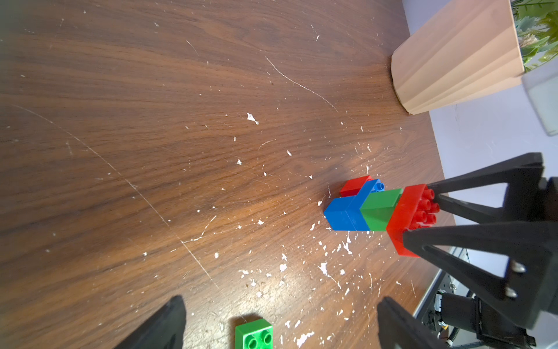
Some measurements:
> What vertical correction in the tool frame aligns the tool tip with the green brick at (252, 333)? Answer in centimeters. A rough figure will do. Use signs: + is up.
-11
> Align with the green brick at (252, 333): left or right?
left
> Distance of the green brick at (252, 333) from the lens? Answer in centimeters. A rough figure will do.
18
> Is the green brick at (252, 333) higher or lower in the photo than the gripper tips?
lower
